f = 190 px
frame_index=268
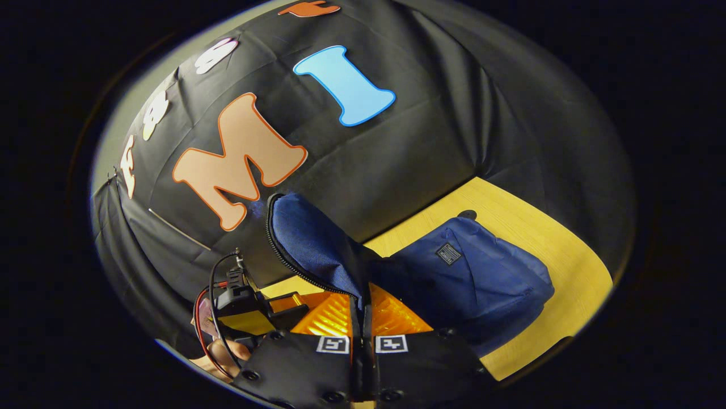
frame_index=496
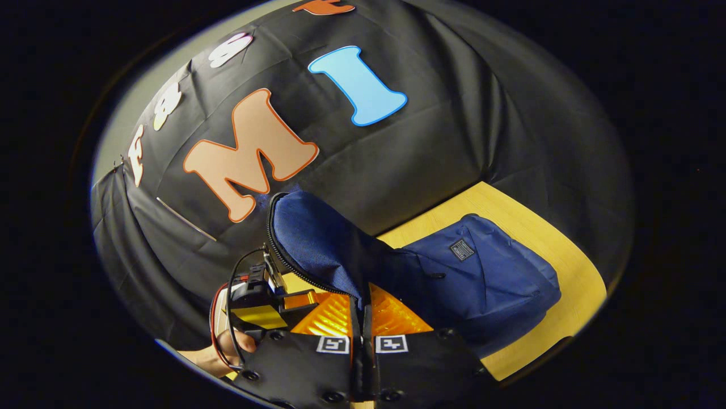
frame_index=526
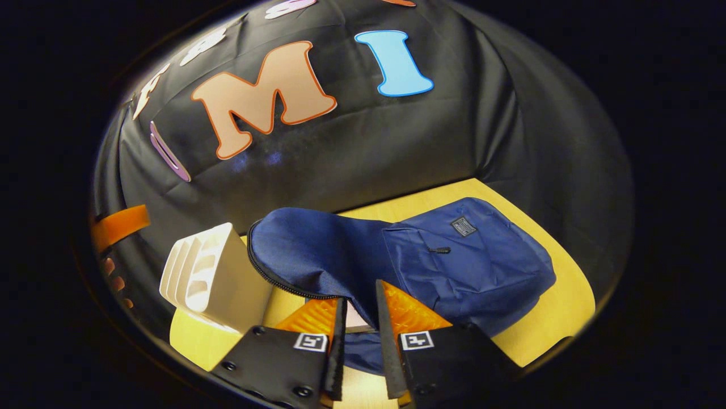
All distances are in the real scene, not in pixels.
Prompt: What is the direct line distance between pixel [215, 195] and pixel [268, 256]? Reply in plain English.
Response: They're about 56.9 centimetres apart.

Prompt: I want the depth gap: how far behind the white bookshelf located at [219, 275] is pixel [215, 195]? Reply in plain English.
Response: 24.6 centimetres, approximately.

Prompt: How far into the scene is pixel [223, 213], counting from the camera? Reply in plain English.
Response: 51.1 centimetres, roughly.

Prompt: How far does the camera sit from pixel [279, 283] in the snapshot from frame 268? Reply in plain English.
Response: Roughly 63.8 centimetres from the viewpoint.

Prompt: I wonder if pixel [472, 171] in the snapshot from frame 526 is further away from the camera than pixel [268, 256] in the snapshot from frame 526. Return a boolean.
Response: True

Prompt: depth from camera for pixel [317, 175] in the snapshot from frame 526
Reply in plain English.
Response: 49.1 centimetres or so.

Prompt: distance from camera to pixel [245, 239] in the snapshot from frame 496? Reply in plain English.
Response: Maybe 53.5 centimetres.

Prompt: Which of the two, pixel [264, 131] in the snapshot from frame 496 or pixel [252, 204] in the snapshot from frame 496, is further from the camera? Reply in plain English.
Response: Pixel [252, 204] in the snapshot from frame 496 is farther.

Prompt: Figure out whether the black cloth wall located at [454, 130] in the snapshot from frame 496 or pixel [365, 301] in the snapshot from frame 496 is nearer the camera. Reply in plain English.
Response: Pixel [365, 301] in the snapshot from frame 496 is closest.

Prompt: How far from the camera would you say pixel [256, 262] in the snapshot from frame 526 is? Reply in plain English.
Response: It's 10.4 centimetres away.

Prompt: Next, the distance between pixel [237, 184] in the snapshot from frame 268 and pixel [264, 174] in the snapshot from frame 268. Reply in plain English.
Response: That's roughly 8.9 centimetres.

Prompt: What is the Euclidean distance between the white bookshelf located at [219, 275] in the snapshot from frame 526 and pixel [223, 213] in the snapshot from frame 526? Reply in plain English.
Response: I get 40.6 centimetres.

